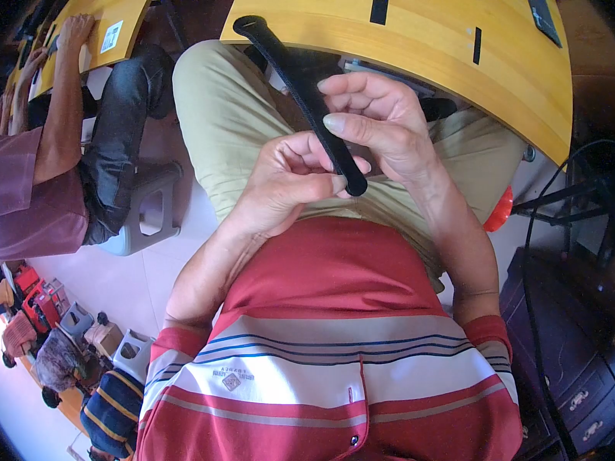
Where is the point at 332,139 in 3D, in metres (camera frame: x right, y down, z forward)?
(0.021, -0.077, 0.188)

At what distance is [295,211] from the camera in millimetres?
256

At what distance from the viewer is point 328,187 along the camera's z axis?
7.57 inches

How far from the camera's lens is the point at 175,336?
0.256m

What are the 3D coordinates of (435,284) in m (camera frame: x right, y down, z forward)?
(0.212, 0.089, 0.343)

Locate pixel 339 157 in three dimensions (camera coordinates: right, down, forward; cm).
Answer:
(2.7, -6.2, 19.5)

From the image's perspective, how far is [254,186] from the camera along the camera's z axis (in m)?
0.217

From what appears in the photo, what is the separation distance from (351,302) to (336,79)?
0.204 m

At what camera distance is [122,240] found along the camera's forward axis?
567 millimetres

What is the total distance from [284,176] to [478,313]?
1.039 feet

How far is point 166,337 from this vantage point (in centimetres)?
25.4

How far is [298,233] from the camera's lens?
305 mm

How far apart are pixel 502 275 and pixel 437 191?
3.731 feet

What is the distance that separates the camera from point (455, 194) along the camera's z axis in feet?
0.709

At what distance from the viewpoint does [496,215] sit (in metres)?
0.749
